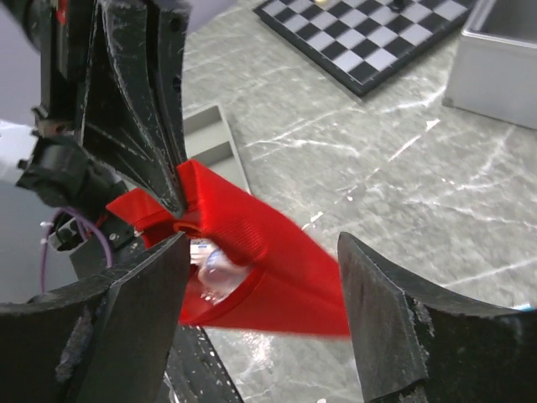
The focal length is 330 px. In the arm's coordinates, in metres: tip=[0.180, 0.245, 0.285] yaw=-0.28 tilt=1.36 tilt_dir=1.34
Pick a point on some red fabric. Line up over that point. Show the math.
Red fabric: at (289, 294)
Spot straight below the gripper: (262, 240)
Offset right in the image ≈ 0.007 m
Offset up in the image ≈ -0.021 m
Image right, in the arm's axes = (cos(yaw), sin(yaw)) = (cos(-0.28), sin(-0.28)) = (0.961, -0.276)
Image up, in the arm's axes = (-sin(yaw), cos(yaw)) = (0.276, 0.961)
Move = offset right × image right + offset up × image up = 0.007 × (0.961, -0.276) + (-0.021) × (0.276, 0.961) = (0.001, -0.022) m
Goal = tip + move = (0.180, 0.245) + (0.001, -0.022) = (0.181, 0.223) m
Distance to move = √(0.001² + (-0.022)²) = 0.022 m
Already lined up (within 0.02 m)? 0.022 ≥ 0.02, so no
